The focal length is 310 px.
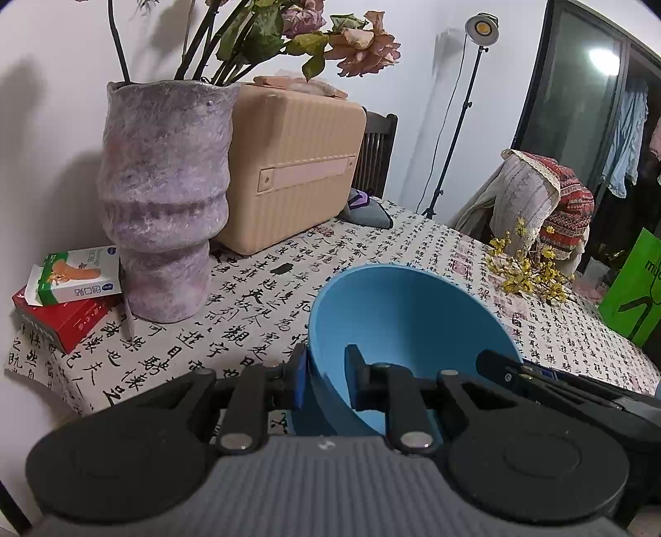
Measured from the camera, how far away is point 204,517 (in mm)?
36

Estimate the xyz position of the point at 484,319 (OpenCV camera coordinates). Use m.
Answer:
(0.120, 0.034, 0.215)

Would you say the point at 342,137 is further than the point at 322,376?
Yes

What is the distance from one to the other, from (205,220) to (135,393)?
0.18 metres

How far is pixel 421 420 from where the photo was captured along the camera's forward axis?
0.07 metres

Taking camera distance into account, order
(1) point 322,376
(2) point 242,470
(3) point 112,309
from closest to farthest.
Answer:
(2) point 242,470 → (1) point 322,376 → (3) point 112,309

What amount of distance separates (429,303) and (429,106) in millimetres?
1940

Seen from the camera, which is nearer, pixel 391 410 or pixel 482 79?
pixel 391 410

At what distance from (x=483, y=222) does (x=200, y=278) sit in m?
1.29

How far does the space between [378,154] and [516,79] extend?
1275 mm

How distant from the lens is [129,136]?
0.19 meters

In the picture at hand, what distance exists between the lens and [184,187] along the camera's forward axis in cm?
23.5

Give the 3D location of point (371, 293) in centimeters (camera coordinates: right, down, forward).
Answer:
(3.2, 1.4, 23.2)

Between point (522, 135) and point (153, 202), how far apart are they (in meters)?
2.21

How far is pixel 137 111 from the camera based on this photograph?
0.18 metres

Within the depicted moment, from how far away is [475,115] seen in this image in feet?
5.14

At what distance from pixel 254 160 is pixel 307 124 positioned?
10.3 cm

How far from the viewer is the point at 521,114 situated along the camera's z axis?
5.068 ft

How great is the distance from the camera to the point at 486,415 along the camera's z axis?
6.4cm

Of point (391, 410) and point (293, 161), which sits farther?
point (293, 161)

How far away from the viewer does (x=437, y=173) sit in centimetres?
180.0

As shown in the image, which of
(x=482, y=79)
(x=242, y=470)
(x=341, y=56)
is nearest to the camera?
(x=242, y=470)

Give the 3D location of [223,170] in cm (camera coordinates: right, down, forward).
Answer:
(-10.0, -10.0, 27.3)
